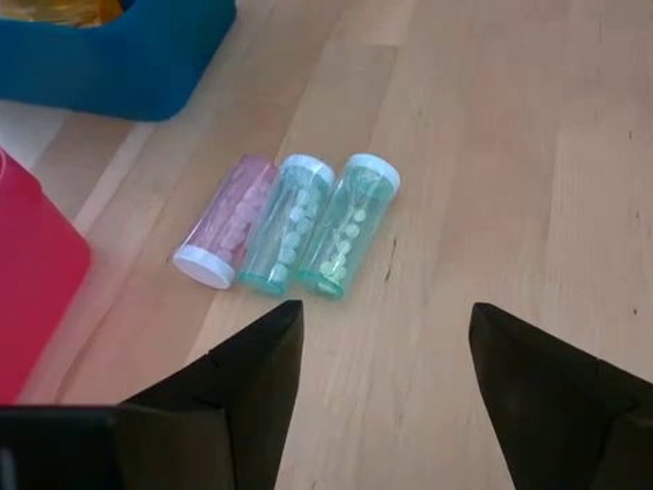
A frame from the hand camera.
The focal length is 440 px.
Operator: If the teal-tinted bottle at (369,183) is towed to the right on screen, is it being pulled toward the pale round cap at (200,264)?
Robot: no
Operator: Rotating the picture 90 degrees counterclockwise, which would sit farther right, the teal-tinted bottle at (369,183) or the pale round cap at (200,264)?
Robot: the pale round cap
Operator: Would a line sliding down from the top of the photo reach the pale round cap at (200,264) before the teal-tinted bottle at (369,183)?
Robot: no
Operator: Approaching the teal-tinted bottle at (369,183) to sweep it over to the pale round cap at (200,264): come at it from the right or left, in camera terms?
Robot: right
